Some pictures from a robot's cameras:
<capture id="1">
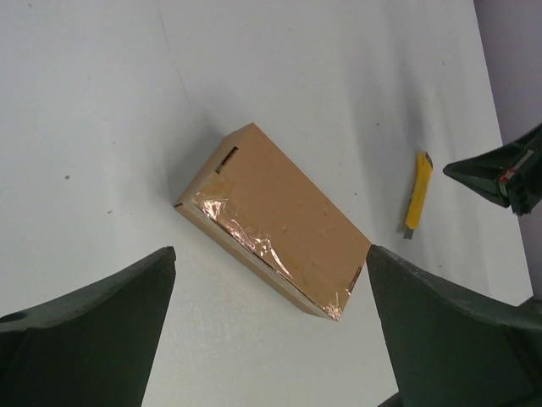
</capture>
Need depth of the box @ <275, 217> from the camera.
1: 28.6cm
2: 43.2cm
1
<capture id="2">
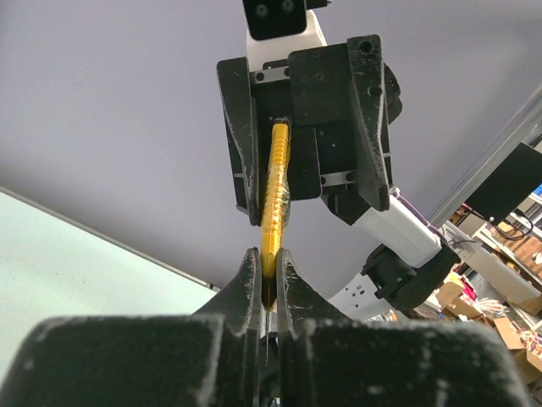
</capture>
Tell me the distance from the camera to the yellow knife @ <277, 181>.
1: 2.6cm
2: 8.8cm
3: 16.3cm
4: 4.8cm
3
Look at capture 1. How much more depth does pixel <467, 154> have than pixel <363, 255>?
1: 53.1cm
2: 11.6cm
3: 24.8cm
3
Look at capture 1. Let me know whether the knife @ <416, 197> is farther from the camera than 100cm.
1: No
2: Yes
1
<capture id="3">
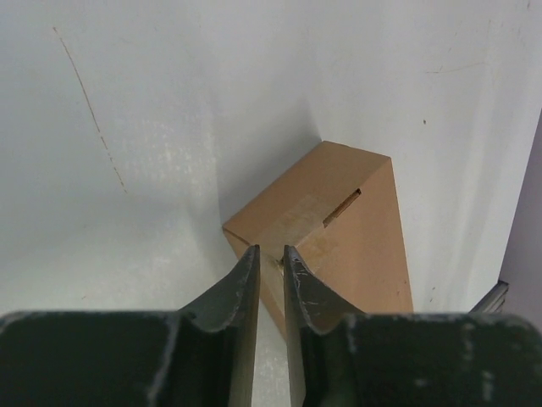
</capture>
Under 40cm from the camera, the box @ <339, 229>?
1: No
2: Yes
2
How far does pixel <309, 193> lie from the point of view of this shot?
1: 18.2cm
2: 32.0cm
1
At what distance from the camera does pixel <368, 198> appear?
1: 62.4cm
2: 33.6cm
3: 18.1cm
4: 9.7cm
3
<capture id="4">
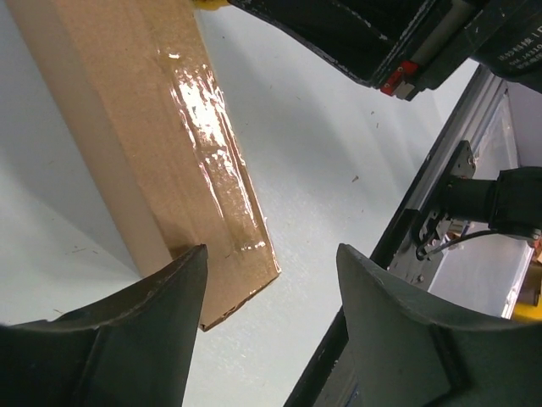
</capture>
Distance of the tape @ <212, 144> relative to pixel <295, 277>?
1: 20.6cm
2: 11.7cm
1
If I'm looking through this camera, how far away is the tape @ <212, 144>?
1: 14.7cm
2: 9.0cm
1
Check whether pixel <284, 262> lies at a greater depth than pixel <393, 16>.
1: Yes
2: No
1
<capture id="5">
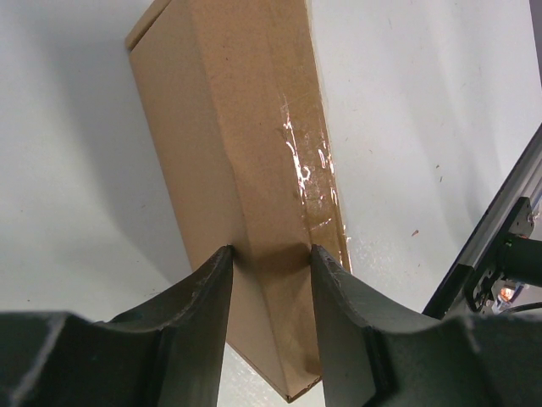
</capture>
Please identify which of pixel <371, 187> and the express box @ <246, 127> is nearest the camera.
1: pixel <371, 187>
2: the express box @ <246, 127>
2
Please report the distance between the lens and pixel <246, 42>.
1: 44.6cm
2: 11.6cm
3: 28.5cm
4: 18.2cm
2
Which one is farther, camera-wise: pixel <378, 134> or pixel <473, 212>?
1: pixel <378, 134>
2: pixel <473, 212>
2
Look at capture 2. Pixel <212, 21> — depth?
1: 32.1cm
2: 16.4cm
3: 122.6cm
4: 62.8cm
4
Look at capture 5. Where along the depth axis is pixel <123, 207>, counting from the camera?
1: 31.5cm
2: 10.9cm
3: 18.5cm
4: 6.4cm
3
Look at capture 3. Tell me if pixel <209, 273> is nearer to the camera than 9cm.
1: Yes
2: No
2
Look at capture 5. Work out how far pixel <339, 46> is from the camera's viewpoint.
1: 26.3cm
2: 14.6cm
1
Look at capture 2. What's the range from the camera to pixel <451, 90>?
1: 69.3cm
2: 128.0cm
1
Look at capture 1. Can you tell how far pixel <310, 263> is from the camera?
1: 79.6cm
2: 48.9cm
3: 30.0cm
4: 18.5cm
3
